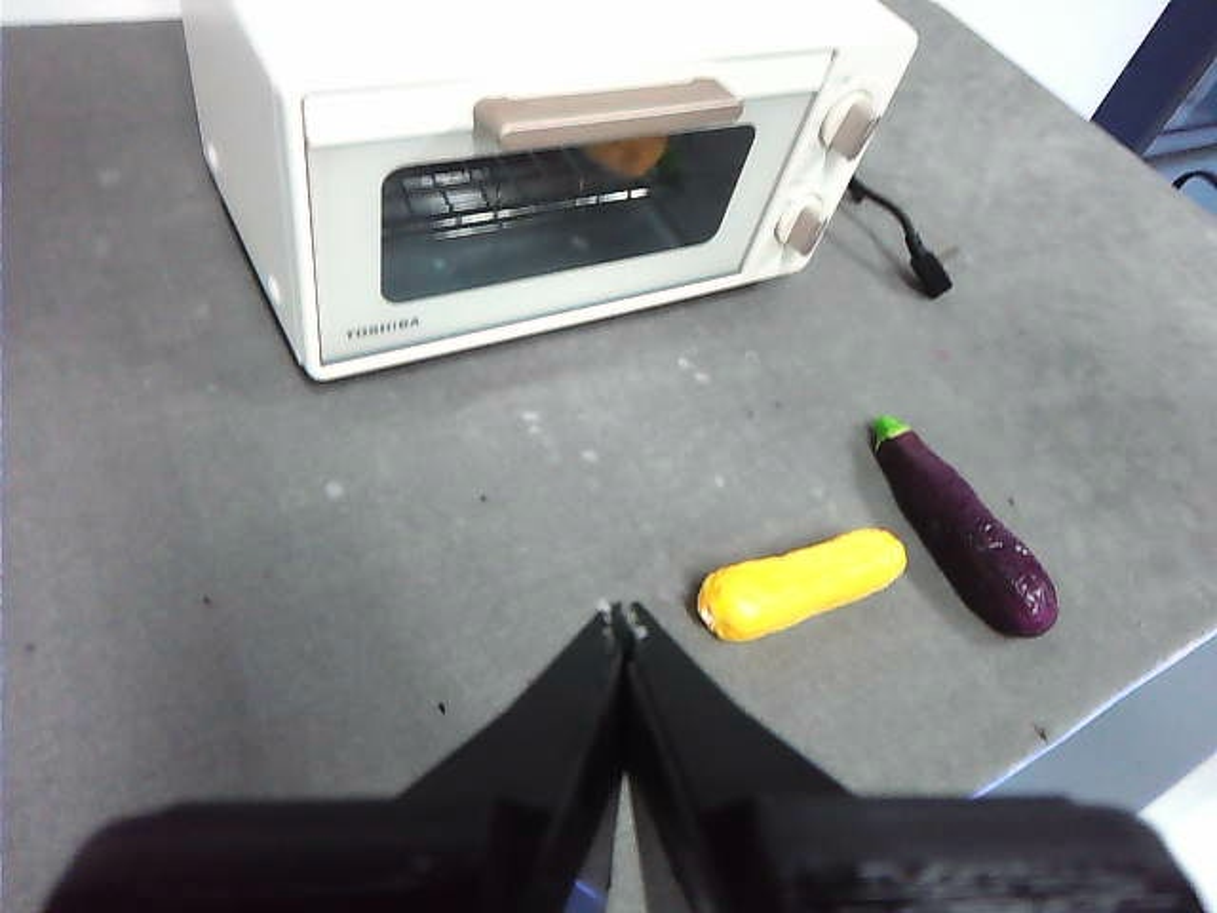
> Is the dark purple eggplant-like vegetable at column 965, row 527 positioned on the right or on the left of the potato at column 626, row 156, as seen in the image?
right
> In camera terms, the target is the yellow corn cob at column 799, row 584: what left/right, up/down and forward/back move should the potato at column 626, row 156 make to get there? In meters, please.
0.09 m to the right, 0.23 m down, 0.02 m back
> Does the dark purple eggplant-like vegetable at column 965, row 527 need to move down or up in the image so that it reaches the potato at column 626, row 156?
up
> Is the dark purple eggplant-like vegetable at column 965, row 527 too wide to fit in a gripper that opens to 0.06 m?
no
